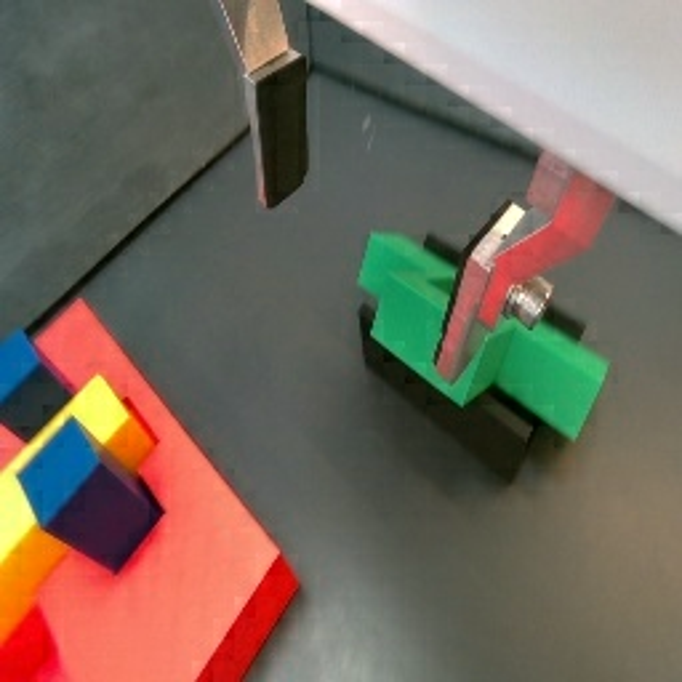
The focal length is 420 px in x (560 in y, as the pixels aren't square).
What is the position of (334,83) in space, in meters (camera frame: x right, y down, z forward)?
(0.002, -0.243, 0.517)

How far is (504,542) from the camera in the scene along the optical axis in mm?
248

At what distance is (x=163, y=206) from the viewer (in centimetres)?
45.5

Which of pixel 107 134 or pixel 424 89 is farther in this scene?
pixel 424 89

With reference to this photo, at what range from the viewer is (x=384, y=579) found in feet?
0.816

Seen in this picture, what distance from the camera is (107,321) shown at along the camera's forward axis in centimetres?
38.5

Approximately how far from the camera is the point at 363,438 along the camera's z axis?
0.961 ft

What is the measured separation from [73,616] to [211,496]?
0.264 feet

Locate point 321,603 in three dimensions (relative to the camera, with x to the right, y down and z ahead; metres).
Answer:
(-0.007, 0.116, 0.248)

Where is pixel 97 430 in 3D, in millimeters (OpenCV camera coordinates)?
(-130, 36, 229)

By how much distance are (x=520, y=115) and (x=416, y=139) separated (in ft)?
1.316

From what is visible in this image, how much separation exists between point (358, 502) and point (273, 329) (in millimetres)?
135

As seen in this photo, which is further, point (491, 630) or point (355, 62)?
point (355, 62)

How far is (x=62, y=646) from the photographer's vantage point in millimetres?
206

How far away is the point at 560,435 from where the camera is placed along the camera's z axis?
0.893 feet

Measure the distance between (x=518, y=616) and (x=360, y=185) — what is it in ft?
1.020

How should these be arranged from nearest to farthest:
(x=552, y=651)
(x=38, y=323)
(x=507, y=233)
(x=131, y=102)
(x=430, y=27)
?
(x=430, y=27) → (x=507, y=233) → (x=552, y=651) → (x=38, y=323) → (x=131, y=102)

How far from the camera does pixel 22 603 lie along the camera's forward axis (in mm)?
220

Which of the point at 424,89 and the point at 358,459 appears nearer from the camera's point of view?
the point at 358,459

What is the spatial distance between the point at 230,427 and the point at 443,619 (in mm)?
175

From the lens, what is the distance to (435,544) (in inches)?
9.98

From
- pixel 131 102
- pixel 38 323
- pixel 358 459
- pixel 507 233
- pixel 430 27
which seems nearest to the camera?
pixel 430 27

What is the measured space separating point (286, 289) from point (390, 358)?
0.405ft
